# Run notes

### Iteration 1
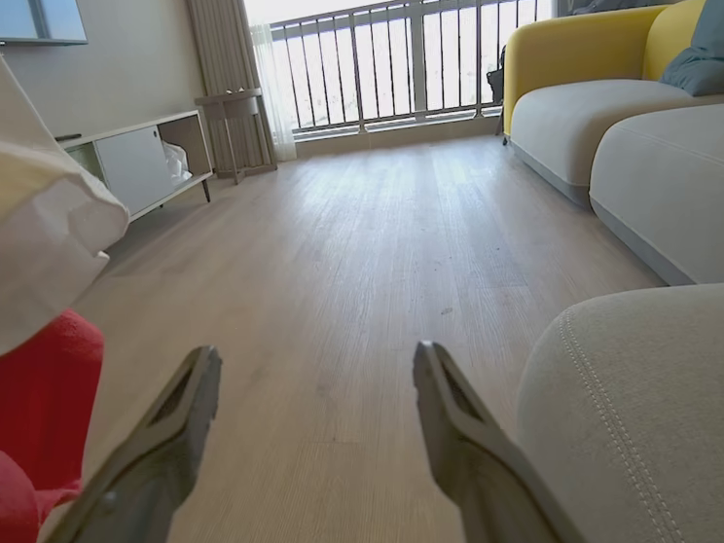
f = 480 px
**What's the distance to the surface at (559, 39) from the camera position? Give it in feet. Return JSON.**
{"answer_ft": 8}


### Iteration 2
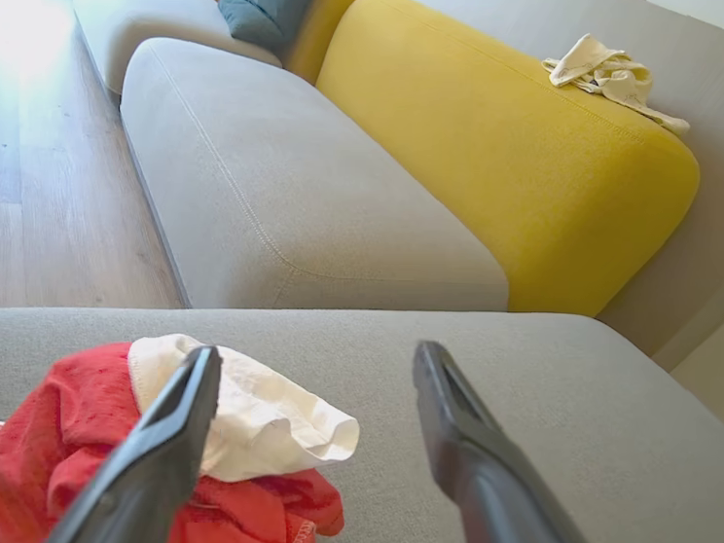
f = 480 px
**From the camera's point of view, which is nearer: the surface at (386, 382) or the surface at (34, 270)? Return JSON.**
{"answer": "surface at (386, 382)"}

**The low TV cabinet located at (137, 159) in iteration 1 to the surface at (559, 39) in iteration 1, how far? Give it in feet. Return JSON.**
{"answer_ft": 7}

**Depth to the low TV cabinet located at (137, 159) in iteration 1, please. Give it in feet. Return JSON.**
{"answer_ft": 6}

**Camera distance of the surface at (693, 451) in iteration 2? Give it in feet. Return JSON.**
{"answer_ft": 2}

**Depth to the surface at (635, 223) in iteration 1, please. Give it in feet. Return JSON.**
{"answer_ft": 4}

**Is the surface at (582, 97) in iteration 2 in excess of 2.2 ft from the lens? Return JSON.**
{"answer": true}

